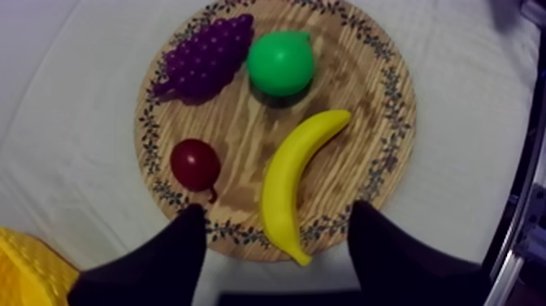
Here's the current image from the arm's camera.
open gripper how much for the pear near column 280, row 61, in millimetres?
69 millimetres

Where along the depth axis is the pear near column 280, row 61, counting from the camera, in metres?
0.302 metres

